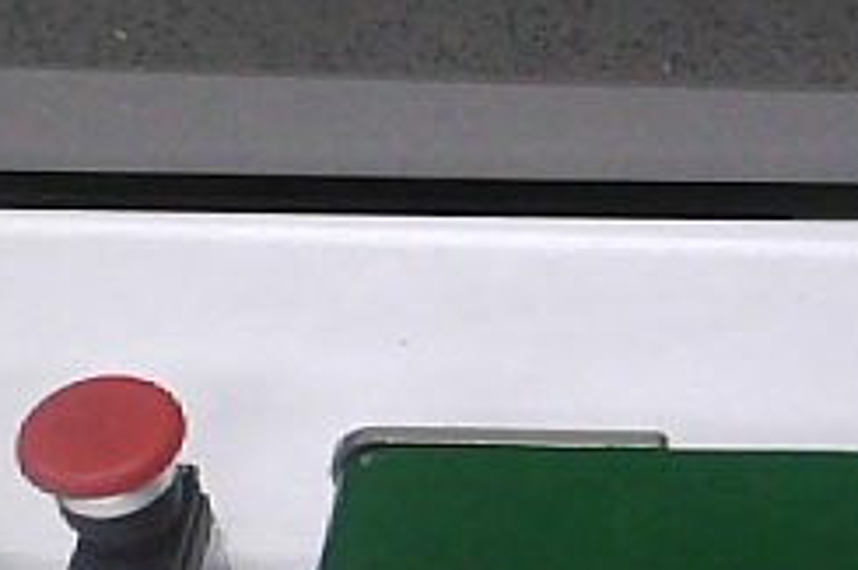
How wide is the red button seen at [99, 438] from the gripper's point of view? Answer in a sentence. The real-world width of the red button seen at [99, 438] is close to 1.5 inches.
